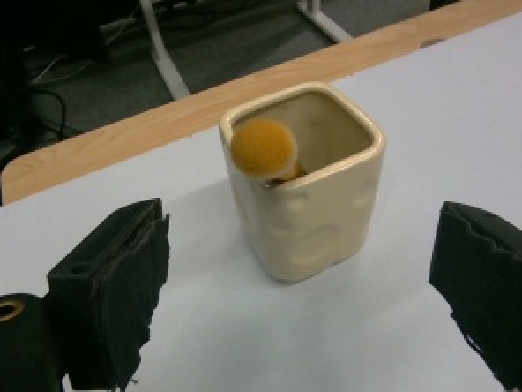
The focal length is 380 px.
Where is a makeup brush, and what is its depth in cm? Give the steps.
Position in the image: (263, 142)
Edge pixels: (255, 118), (272, 181)
Apparent size = sqrt((272 - 255)^2 + (181 - 118)^2) = 65 px
Real size ≈ 2.9 cm
Distance from the camera = focal length * real size / apparent size = 380 * 2.9 / 65 = 17.0 cm
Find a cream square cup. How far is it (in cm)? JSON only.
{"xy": [304, 216], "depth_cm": 21.6}
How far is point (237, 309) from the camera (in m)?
0.272
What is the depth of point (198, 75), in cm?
157.5
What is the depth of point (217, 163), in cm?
36.7
